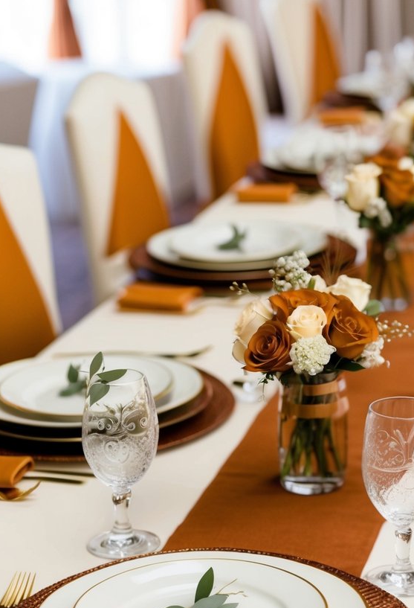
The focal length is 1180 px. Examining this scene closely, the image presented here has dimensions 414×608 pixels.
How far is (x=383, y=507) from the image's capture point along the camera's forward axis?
1165 millimetres

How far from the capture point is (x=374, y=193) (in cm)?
200

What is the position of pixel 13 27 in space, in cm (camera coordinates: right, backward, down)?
(-116, -718, -165)

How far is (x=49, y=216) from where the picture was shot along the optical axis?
624cm

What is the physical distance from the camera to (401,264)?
2.13 meters

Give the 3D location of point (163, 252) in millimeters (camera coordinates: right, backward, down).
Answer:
(-86, -2374, -102)

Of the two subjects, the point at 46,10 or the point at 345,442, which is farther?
the point at 46,10

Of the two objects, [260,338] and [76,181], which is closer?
[260,338]

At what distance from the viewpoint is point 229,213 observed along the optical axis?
2860 mm

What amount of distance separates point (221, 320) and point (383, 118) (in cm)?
204

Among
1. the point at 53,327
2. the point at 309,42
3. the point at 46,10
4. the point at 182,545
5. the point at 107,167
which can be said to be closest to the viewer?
the point at 182,545

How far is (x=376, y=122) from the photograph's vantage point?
3014 mm

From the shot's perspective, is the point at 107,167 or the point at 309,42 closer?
the point at 107,167

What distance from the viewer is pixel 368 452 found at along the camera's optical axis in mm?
1159

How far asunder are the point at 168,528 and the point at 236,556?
19cm

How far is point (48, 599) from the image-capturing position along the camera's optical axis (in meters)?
1.12

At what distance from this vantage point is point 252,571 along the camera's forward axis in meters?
1.16

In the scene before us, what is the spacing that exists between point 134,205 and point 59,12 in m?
4.24

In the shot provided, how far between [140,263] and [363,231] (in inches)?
23.2

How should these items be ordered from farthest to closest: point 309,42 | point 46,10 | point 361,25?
point 361,25
point 46,10
point 309,42

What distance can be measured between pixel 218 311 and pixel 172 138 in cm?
452

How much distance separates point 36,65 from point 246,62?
10.1 ft

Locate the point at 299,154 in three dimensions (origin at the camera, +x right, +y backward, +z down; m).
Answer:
(0.25, -3.17, -0.40)
